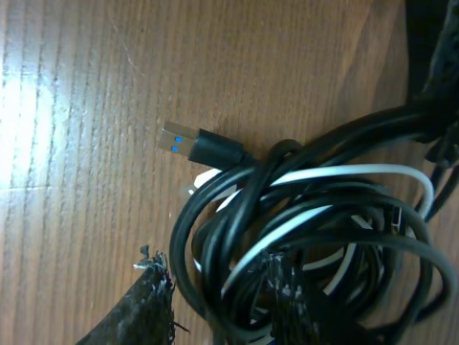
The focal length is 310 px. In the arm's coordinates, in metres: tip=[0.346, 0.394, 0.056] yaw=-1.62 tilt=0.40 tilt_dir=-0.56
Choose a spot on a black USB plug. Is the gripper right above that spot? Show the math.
Black USB plug: at (211, 149)
Spot straight below the gripper: (190, 241)
Error right in the picture ≈ 0.008 m
Error up in the picture ≈ 0.040 m
Picture right, in the arm's axes = (cos(yaw), sin(yaw)) = (cos(-1.62), sin(-1.62)) = (-0.049, -0.999)
Picture up, in the arm's axes = (-sin(yaw), cos(yaw)) = (0.999, -0.049)
Move = error right × picture right + error up × picture up = 0.008 × (-0.049, -0.999) + 0.040 × (0.999, -0.049) = (0.040, -0.010) m
Goal = tip + move = (0.346, 0.394) + (0.040, -0.010) = (0.386, 0.384) m
Distance to move = √(0.040² + (-0.010)²) = 0.041 m
Lined up (within 0.02 m)? 0.041 ≥ 0.02, so no
